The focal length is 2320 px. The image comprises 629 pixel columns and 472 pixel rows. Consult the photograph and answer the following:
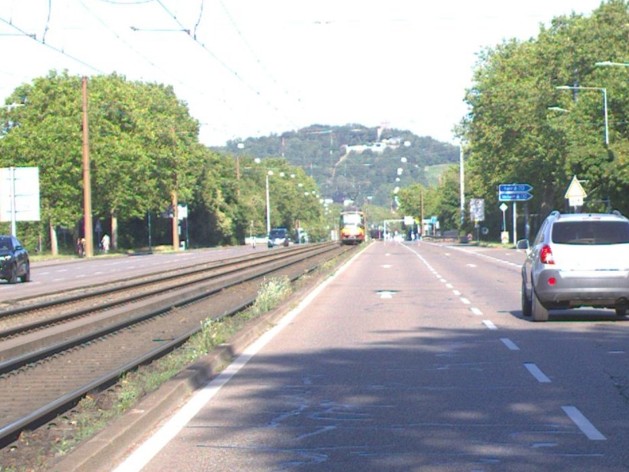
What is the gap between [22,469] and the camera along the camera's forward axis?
15662 mm

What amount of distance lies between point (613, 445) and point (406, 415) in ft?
9.67

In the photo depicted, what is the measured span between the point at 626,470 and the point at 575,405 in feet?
16.4

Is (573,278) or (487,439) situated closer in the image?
(487,439)

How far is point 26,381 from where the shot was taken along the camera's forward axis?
1019 inches

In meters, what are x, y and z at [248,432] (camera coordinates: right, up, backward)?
(-0.50, -1.47, -17.55)

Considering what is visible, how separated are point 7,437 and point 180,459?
155 inches

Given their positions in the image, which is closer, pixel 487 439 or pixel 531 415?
pixel 487 439

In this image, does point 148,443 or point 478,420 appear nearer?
point 148,443

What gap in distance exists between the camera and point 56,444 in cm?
1774

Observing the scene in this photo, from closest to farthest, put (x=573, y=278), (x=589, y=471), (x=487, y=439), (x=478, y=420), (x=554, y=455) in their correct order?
1. (x=589, y=471)
2. (x=554, y=455)
3. (x=487, y=439)
4. (x=478, y=420)
5. (x=573, y=278)

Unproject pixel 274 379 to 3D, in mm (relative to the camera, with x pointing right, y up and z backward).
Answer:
(-406, -1446, -23592)

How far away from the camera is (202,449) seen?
1623 centimetres

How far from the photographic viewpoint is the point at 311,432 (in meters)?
17.6

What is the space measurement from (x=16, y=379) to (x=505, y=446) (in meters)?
10.6

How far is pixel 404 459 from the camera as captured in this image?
15.6 meters

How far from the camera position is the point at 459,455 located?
15.7 m

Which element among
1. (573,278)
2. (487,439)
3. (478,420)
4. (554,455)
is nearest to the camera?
(554,455)

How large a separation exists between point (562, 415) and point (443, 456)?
3345mm

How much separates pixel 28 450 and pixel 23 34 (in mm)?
30978

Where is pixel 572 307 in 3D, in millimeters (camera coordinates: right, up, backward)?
(3944, -1095, -35399)

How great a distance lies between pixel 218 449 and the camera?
53.3ft

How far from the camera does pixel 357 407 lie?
19826 mm
